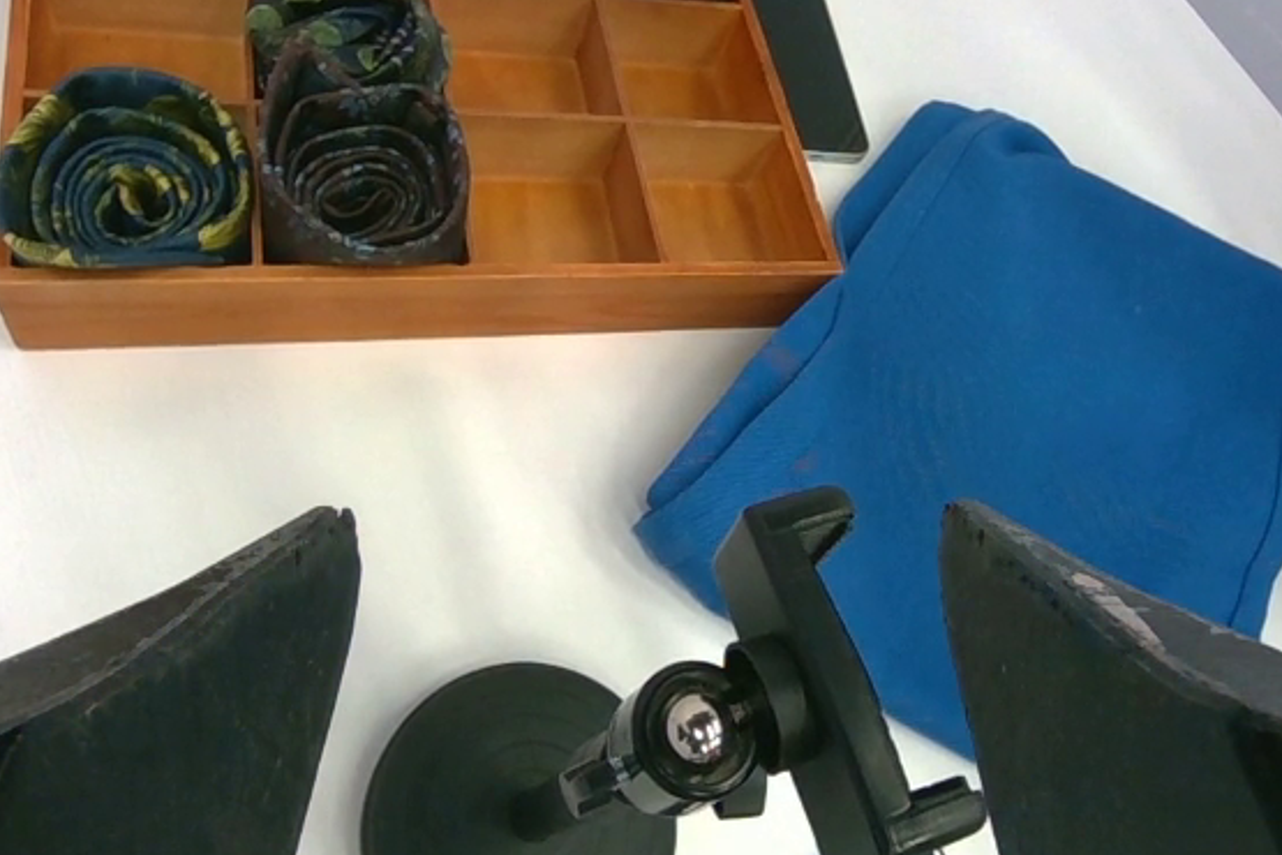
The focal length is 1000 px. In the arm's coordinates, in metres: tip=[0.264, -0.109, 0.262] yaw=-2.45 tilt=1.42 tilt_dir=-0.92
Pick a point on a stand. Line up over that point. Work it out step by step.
Stand: pixel (537, 782)
Where the gripper would land: (464, 785)
Offset right in the picture ~ 0.025 m
Offset up in the picture ~ 0.002 m
Picture right, in the arm's axes = (cos(yaw), sin(yaw)) = (cos(-2.45), sin(-2.45)) = (-0.770, -0.638)
Picture up, in the arm's axes = (-sin(yaw), cos(yaw)) = (0.638, -0.770)
Move = offset right * picture right + offset up * picture up = 0.025 * (-0.770, -0.638) + 0.002 * (0.638, -0.770) = (-0.018, -0.017) m
Target = tip + move = (0.264, -0.109) + (-0.018, -0.017) = (0.246, -0.126) m
Distance to move = sqrt((-0.018)**2 + (-0.017)**2) = 0.025 m
Lined up already (within 0.02 m)? 0.025 >= 0.02, so no
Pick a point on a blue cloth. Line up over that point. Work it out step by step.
Blue cloth: pixel (1054, 361)
Where the gripper would land: (464, 785)
Offset right in the picture ~ 0.269 m
Offset up in the picture ~ 0.206 m
Picture right, in the arm's axes = (cos(yaw), sin(yaw)) = (cos(-2.45), sin(-2.45)) = (-0.770, -0.638)
Picture up, in the arm's axes = (-sin(yaw), cos(yaw)) = (0.638, -0.770)
Move = offset right * picture right + offset up * picture up = 0.269 * (-0.770, -0.638) + 0.206 * (0.638, -0.770) = (-0.076, -0.330) m
Target = tip + move = (0.264, -0.109) + (-0.076, -0.330) = (0.188, -0.439) m
Distance to move = sqrt((-0.076)**2 + (-0.330)**2) = 0.339 m
Lined up already (within 0.02 m)? 0.339 >= 0.02, so no
